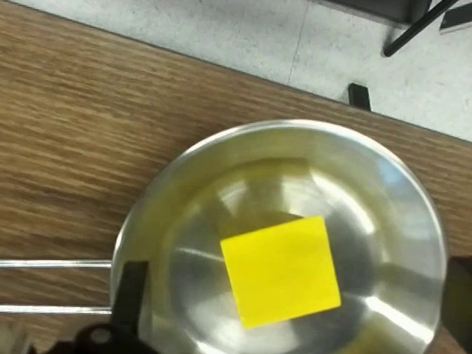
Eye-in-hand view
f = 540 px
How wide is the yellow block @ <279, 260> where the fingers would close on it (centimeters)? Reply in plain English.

The yellow block @ <279, 260> has a width of 4.0 centimetres.

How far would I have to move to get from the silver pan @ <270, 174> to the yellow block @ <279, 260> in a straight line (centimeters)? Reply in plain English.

From the silver pan @ <270, 174> to the yellow block @ <279, 260> it is 3.7 centimetres.

